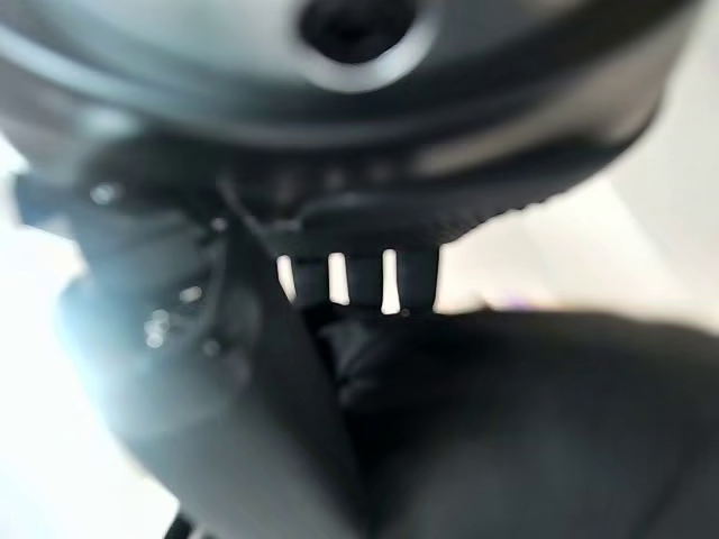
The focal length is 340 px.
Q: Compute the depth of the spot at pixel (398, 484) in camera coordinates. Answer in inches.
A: 2.8 inches
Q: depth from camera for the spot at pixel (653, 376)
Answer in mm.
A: 79 millimeters
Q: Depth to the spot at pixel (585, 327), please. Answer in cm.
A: 9.2 centimeters
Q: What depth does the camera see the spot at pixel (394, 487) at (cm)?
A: 7.0 centimeters
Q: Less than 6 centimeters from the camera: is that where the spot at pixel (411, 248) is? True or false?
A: false
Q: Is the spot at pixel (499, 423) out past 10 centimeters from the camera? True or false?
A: false
